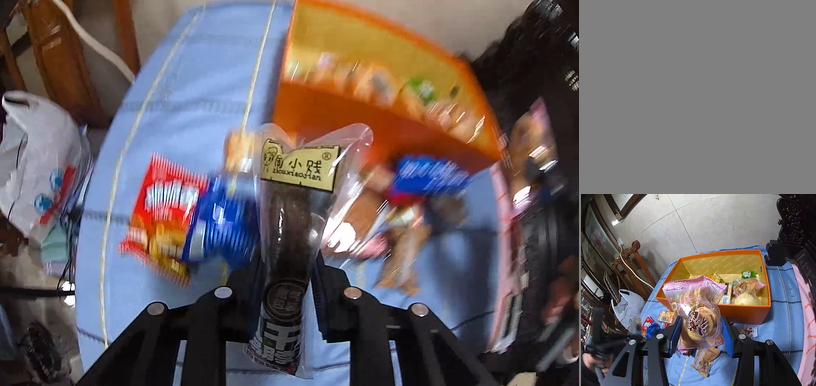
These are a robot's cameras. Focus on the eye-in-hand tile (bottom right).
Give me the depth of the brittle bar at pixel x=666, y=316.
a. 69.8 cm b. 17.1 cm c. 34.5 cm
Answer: c.
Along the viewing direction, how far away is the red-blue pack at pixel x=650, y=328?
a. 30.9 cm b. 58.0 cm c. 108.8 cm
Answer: a.
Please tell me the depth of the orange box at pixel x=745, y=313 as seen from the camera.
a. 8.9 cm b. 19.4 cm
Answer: b.
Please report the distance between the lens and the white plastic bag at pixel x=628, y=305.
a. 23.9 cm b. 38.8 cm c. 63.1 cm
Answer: c.
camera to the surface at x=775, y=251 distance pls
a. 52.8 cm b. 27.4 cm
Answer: b.
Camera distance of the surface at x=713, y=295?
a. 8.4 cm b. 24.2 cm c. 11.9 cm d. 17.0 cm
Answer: c.
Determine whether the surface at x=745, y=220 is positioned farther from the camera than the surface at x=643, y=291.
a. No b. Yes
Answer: a.
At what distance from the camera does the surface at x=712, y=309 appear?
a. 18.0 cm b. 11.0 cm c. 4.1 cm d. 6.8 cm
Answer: b.
